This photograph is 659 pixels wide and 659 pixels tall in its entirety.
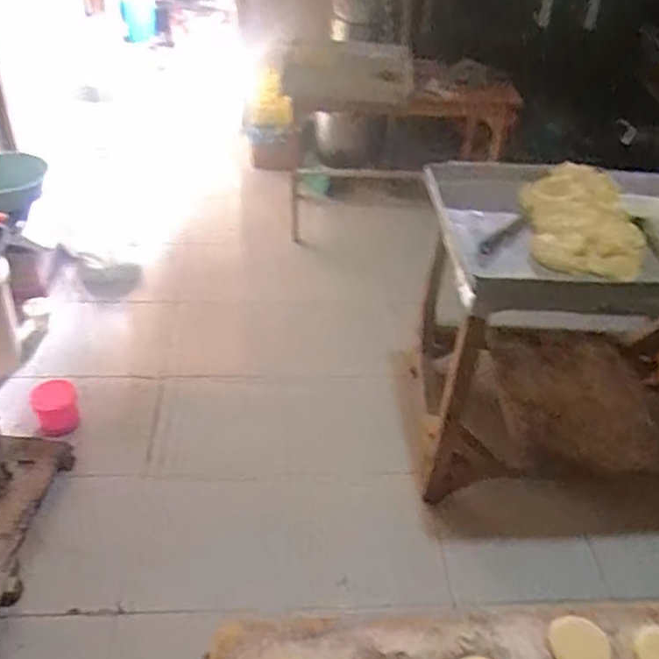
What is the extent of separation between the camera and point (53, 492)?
1806mm

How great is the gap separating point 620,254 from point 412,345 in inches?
30.66

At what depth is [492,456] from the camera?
71.30 inches

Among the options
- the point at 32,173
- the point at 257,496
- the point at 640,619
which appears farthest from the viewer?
the point at 32,173

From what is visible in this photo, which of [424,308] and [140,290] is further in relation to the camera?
[140,290]

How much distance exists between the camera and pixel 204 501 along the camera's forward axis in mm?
1878

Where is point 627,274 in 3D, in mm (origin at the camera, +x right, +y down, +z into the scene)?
(657, -121, 1500)

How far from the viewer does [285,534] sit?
1.800 metres

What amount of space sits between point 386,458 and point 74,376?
97.1 centimetres

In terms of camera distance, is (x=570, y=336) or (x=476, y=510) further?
(x=570, y=336)

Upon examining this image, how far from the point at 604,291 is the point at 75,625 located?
139.8 centimetres

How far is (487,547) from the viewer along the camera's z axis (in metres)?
1.860

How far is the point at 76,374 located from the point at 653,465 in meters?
1.666

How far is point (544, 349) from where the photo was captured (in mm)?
2159

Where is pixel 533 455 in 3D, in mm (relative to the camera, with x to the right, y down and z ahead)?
(543, 335, 1811)

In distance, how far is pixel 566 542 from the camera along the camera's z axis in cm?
182.0

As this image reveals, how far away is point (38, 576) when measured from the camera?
1.600 m

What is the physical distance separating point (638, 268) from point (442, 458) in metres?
0.679

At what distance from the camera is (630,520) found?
1861mm

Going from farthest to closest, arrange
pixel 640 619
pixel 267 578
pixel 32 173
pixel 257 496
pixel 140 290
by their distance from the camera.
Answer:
pixel 140 290 → pixel 32 173 → pixel 257 496 → pixel 267 578 → pixel 640 619

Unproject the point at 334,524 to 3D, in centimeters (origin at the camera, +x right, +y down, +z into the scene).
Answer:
(1.3, 52.4, 182.7)

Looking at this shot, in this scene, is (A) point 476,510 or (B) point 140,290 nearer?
(A) point 476,510

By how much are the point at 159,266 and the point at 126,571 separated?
1256 millimetres
